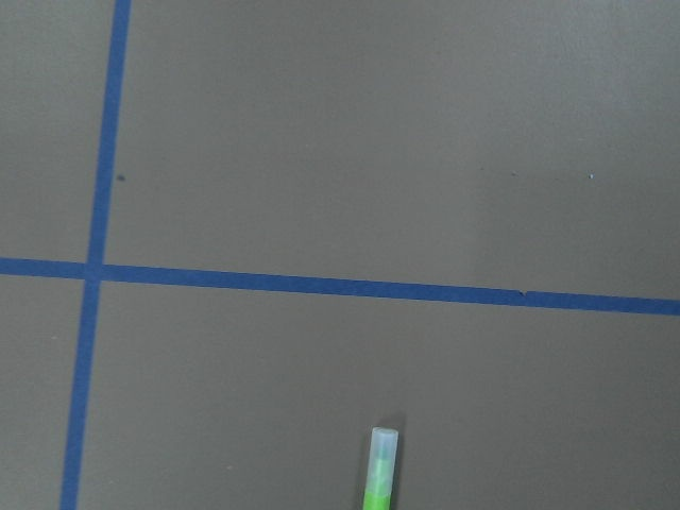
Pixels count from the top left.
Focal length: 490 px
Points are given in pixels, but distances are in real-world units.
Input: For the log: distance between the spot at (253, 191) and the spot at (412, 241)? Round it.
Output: Approx. 11 cm.
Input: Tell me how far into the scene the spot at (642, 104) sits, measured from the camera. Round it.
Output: Approx. 33 cm.
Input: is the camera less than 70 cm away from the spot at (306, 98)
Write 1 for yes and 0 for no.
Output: 1
